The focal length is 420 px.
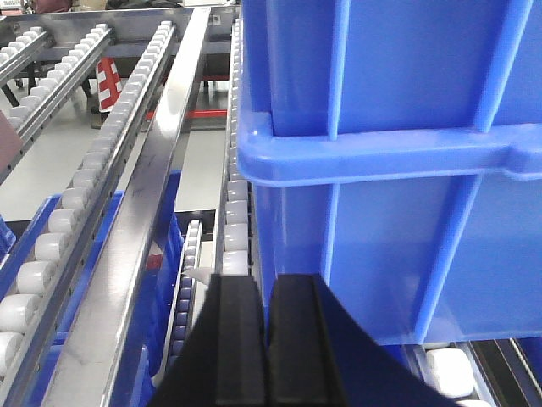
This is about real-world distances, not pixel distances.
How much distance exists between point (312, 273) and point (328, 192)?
0.07m

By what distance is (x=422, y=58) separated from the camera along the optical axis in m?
0.18

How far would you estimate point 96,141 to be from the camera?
584 millimetres

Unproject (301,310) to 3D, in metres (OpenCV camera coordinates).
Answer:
(0.007, 0.028, 0.096)

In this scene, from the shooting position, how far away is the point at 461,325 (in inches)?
11.14

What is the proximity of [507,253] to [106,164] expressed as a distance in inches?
18.19

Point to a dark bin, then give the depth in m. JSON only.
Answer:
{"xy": [398, 162], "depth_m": 0.183}

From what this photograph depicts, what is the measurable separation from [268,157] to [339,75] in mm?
45

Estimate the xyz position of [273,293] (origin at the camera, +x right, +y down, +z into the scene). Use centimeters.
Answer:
(0.1, 2.6, 10.3)

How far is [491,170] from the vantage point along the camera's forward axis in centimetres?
18.5

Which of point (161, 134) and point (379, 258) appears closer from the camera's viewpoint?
point (379, 258)

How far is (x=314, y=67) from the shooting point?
7.21 inches

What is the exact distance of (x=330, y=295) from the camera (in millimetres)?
102

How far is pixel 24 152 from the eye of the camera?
597mm

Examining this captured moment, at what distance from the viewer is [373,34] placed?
0.562 ft

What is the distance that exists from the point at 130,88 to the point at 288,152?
23.97 inches

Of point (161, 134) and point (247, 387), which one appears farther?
point (161, 134)

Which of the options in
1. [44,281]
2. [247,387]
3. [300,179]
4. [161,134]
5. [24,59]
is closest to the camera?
[247,387]
